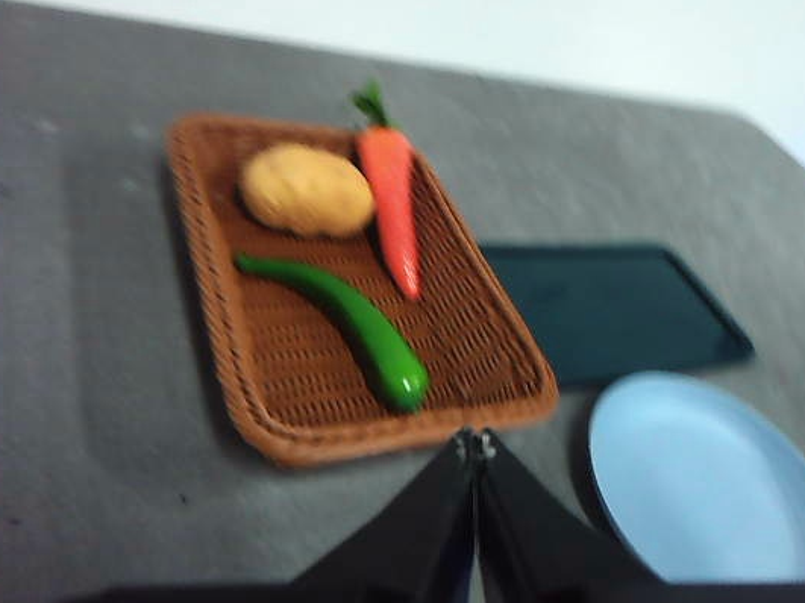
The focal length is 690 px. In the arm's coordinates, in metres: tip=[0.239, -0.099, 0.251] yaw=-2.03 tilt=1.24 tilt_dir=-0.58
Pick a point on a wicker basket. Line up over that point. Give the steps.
Wicker basket: pixel (282, 402)
Going straight down, the gripper lands: below the image
Gap right in the image ≈ -0.040 m
Gap up in the image ≈ 0.187 m
Image right, in the arm's axes = (cos(yaw), sin(yaw)) = (cos(-2.03), sin(-2.03)) = (-0.443, -0.896)
Image up, in the arm's axes = (-sin(yaw), cos(yaw)) = (0.896, -0.443)
Move = gap right × image right + gap up × image up = -0.040 × (-0.443, -0.896) + 0.187 × (0.896, -0.443) = (0.185, -0.047) m
New position = tip + move = (0.239, -0.099) + (0.185, -0.047) = (0.424, -0.146) m
Distance to move = √(0.185² + (-0.047)²) = 0.191 m
Lined up to begin with (within 0.02 m)? 0.191 ≥ 0.02, so no
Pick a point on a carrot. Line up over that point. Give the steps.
Carrot: pixel (393, 206)
Going straight down, the gripper lands: below the image
Gap right in the image ≈ -0.001 m
Gap up in the image ≈ 0.358 m
Image right, in the arm's axes = (cos(yaw), sin(yaw)) = (cos(-2.03), sin(-2.03)) = (-0.443, -0.896)
Image up, in the arm's axes = (-sin(yaw), cos(yaw)) = (0.896, -0.443)
Move = gap right × image right + gap up × image up = -0.001 × (-0.443, -0.896) + 0.358 × (0.896, -0.443) = (0.321, -0.158) m
New position = tip + move = (0.239, -0.099) + (0.321, -0.158) = (0.560, -0.257) m
Distance to move = √(0.321² + (-0.158)²) = 0.358 m
Lined up to begin with (within 0.02 m)? 0.358 ≥ 0.02, so no
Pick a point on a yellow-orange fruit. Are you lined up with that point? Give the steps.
Yellow-orange fruit: pixel (306, 191)
Going straight down, the gripper lands: below the image
Gap right in the image ≈ -0.062 m
Gap up in the image ≈ 0.331 m
Image right, in the arm's axes = (cos(yaw), sin(yaw)) = (cos(-2.03), sin(-2.03)) = (-0.443, -0.896)
Image up, in the arm's axes = (-sin(yaw), cos(yaw)) = (0.896, -0.443)
Move = gap right × image right + gap up × image up = -0.062 × (-0.443, -0.896) + 0.331 × (0.896, -0.443) = (0.324, -0.091) m
New position = tip + move = (0.239, -0.099) + (0.324, -0.091) = (0.563, -0.190) m
Distance to move = √(0.324² + (-0.091)²) = 0.337 m
Lined up (within 0.02 m)? 0.337 ≥ 0.02, so no
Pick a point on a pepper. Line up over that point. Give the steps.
Pepper: pixel (376, 340)
Going straight down, the gripper lands: below the image
Gap right in the image ≈ 0.004 m
Gap up in the image ≈ 0.229 m
Image right, in the arm's axes = (cos(yaw), sin(yaw)) = (cos(-2.03), sin(-2.03)) = (-0.443, -0.896)
Image up, in the arm's axes = (-sin(yaw), cos(yaw)) = (0.896, -0.443)
Move = gap right × image right + gap up × image up = 0.004 × (-0.443, -0.896) + 0.229 × (0.896, -0.443) = (0.203, -0.105) m
New position = tip + move = (0.239, -0.099) + (0.203, -0.105) = (0.442, -0.204) m
Distance to move = √(0.203² + (-0.105)²) = 0.229 m
Lined up to begin with (within 0.02 m)? 0.229 ≥ 0.02, so no
